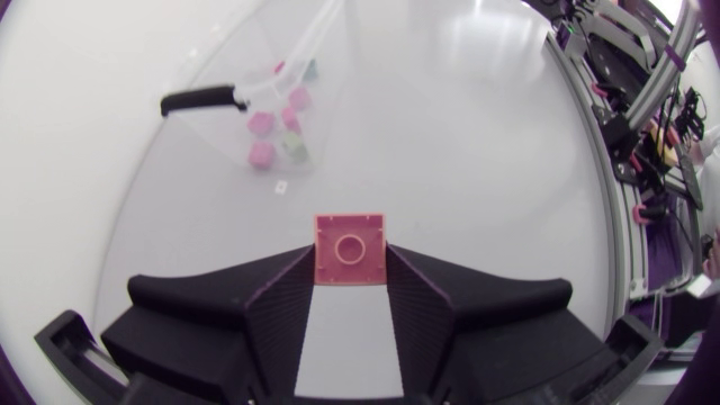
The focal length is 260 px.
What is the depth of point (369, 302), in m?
0.259
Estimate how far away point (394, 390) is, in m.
0.206
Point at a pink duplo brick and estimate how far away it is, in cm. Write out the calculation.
Position in the image: (349, 232)
Edge pixels: (351, 215), (351, 284)
Size in pixels = 284 − 215 = 69 px
Physical size ≈ 2.9 cm
Distance from the camera = focal length × physical size / size in pixels = 260 × 2.9 / 69 = 10.9 cm
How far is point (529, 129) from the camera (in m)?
0.330
